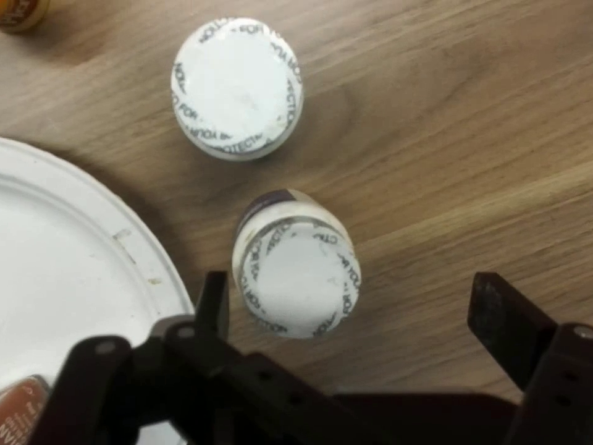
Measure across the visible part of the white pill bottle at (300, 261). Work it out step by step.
Actual span ≈ 4.1 cm
Opposite edges: (235, 283), (353, 244)
Apparent span = √((353 − 235)² + (283 − 244)²) = 124 px
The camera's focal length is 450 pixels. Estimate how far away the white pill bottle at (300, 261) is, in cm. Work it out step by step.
Depth = focal length × actual span / apparent span = 450 × 4.1 / 124 = 14.9 cm
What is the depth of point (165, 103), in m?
0.22
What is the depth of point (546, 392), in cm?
8.7
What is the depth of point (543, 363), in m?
0.10
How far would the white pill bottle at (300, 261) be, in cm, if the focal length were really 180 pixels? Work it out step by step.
Depth = focal length × actual span / apparent span = 180 × 4.1 / 124 = 6.0 cm
